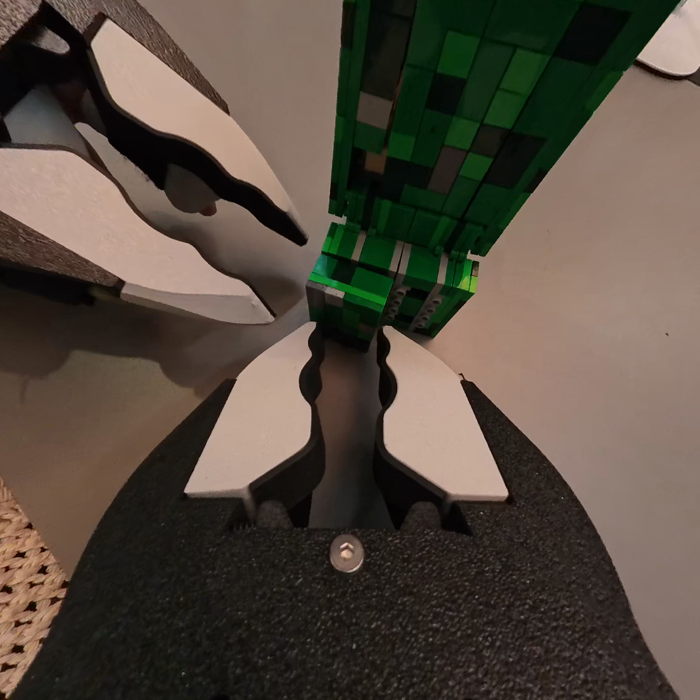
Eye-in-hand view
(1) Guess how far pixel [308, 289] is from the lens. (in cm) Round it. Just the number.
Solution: 12
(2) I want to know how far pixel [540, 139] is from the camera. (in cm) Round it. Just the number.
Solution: 8
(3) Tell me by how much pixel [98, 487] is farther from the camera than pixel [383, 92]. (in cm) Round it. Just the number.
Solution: 5
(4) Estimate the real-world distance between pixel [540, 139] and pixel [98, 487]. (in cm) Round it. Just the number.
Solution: 21
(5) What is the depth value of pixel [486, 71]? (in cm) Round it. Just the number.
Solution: 7
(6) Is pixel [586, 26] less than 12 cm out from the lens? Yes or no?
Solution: yes
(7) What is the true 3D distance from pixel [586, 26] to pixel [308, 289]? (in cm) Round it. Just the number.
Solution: 10
